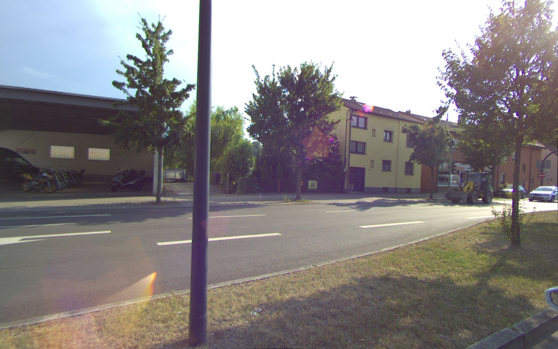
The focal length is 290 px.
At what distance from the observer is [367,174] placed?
2646 centimetres

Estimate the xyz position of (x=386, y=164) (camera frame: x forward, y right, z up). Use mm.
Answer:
(28245, 10448, 1149)

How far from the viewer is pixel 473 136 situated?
6494mm

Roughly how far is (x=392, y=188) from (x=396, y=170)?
174cm

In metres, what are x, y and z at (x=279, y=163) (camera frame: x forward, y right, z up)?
(27.14, -0.19, 1.15)

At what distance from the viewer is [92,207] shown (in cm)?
1141

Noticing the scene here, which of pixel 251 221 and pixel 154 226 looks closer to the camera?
pixel 154 226

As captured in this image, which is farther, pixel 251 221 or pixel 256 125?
pixel 256 125

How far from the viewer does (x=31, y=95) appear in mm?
13980

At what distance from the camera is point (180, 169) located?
24861 mm

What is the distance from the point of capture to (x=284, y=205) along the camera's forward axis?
14.1 metres

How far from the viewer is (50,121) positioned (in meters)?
23.7

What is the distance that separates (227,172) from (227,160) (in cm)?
97

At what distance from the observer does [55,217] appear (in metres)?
8.74

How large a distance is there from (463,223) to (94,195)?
54.4 ft

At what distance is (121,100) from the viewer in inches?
627

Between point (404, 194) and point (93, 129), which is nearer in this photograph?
point (404, 194)

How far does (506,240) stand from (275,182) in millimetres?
16551

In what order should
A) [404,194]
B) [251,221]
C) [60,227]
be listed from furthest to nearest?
[404,194] → [251,221] → [60,227]

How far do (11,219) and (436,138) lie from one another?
2587 centimetres

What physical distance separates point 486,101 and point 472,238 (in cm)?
304

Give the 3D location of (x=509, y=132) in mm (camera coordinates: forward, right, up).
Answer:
(5480, 4369, 807)

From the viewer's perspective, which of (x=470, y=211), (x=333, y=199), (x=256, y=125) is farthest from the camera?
(x=333, y=199)
